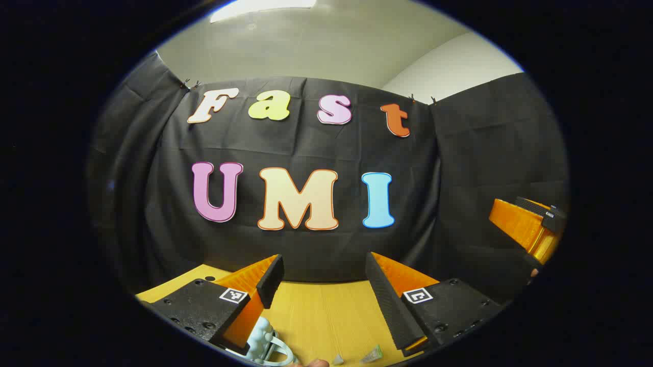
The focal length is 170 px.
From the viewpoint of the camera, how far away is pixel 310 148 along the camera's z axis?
680mm

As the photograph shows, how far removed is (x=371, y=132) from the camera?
0.710 meters

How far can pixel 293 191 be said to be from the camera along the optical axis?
64.0 cm

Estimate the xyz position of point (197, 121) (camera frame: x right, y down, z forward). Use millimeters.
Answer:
(-675, -388, 596)

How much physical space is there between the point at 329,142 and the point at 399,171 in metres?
0.359

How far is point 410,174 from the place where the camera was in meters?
0.711

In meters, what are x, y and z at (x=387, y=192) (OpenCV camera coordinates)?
(0.280, 0.034, 0.696)

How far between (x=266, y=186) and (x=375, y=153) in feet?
1.653

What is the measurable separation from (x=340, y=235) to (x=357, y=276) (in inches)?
10.16

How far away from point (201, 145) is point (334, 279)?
96.7 centimetres

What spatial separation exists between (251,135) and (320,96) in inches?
15.80

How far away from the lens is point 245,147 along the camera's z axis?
63.2cm

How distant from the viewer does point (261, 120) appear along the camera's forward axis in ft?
2.104

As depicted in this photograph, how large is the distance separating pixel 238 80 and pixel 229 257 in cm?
107.4

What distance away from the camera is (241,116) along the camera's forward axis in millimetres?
638

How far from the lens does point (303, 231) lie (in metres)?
0.640

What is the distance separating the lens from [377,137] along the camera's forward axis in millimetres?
711

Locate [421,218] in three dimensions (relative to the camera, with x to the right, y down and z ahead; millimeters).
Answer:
(477, 186, 703)
